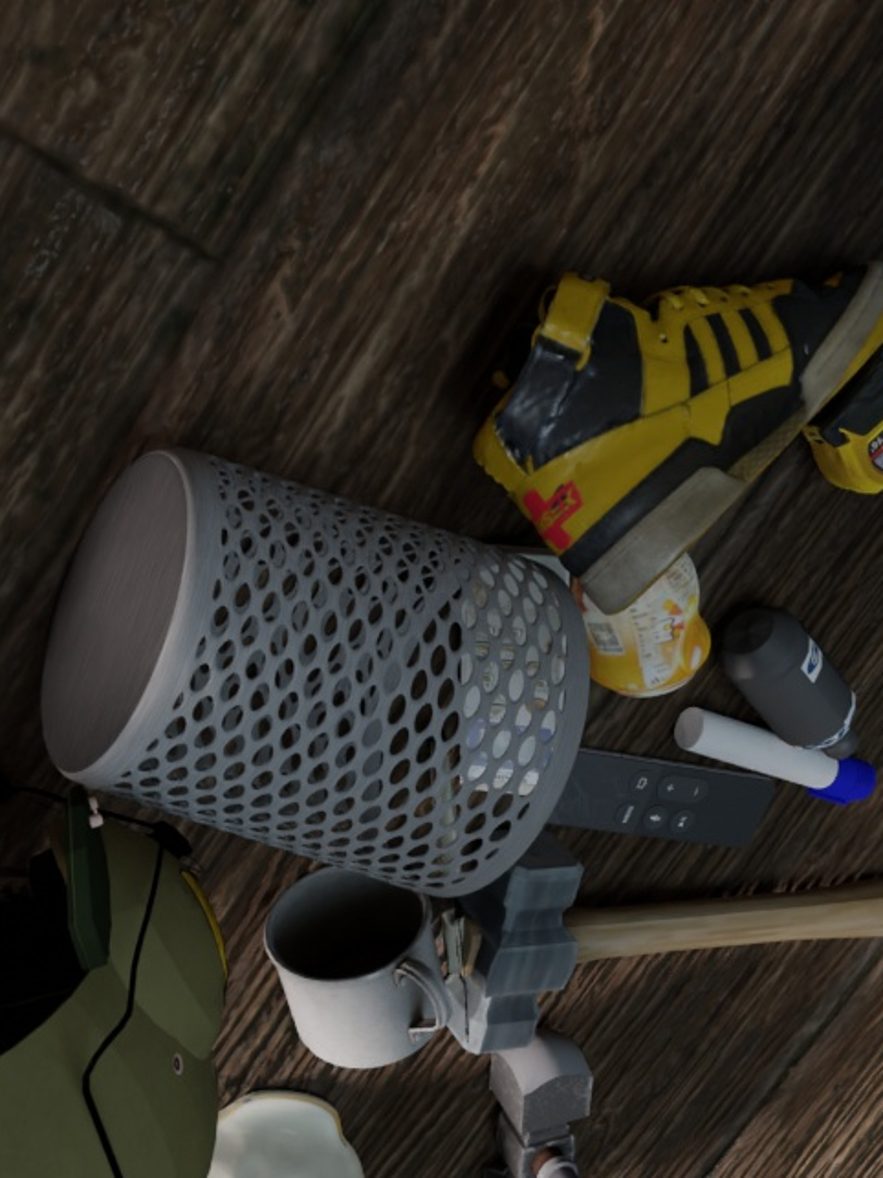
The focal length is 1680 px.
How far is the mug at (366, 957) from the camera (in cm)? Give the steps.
Opposite edges: (352, 872), (352, 1070)
True span ≈ 9.9 cm
Apparent span = 1070 - 872 = 198 px
Depth = focal length × true span / apparent span = 1680 × 9.9 / 198 = 84.0 cm
